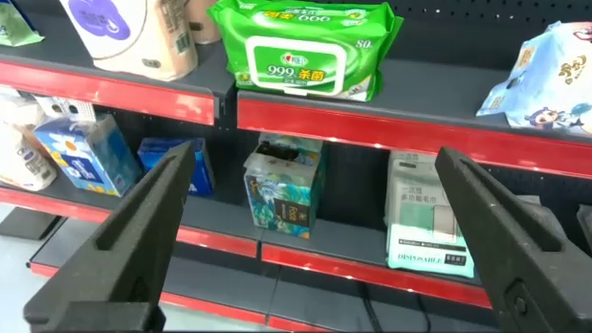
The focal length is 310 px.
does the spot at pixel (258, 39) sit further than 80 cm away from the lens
No

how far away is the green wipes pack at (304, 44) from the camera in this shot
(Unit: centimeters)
34.7 cm

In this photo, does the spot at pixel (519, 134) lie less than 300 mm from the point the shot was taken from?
No

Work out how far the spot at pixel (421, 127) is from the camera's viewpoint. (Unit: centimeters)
38.8 cm

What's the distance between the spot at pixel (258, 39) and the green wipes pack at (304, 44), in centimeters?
5.2 cm

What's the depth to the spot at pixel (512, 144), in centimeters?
37.6 cm

